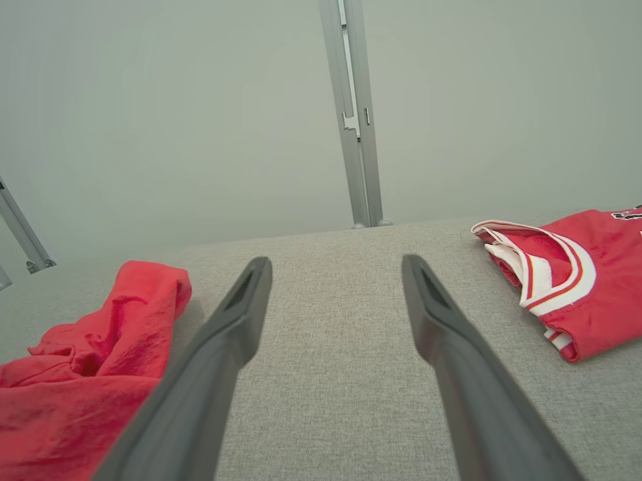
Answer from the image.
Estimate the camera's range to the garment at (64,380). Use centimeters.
21.5 centimeters
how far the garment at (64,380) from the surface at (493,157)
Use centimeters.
77.7 centimeters
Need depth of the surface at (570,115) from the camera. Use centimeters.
63.7 centimeters
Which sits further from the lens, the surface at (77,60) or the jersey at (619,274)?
the surface at (77,60)
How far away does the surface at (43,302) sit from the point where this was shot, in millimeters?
457 millimeters
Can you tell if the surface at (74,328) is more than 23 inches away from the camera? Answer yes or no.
no
